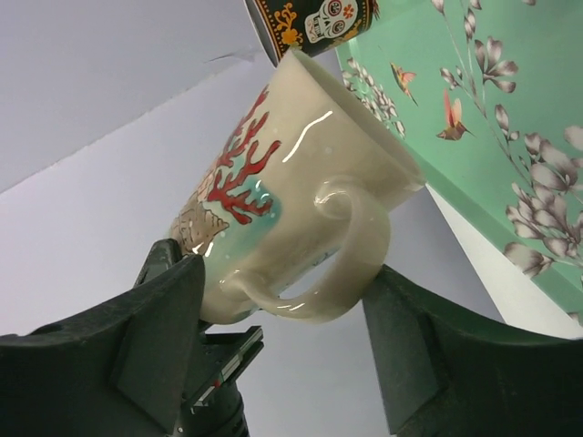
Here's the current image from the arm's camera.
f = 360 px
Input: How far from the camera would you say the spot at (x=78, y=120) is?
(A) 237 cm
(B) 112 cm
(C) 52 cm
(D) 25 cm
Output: (C)
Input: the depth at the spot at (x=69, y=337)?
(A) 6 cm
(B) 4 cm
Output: (A)
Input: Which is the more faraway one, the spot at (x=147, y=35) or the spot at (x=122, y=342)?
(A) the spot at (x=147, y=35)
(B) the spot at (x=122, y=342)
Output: (A)
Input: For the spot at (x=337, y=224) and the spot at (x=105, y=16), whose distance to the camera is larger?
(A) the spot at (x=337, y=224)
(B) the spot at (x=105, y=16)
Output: (B)
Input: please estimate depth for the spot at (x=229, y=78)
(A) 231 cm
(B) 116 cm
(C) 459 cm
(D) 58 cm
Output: (D)
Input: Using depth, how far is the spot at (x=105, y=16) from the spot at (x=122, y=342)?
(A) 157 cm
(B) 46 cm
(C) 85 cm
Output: (B)
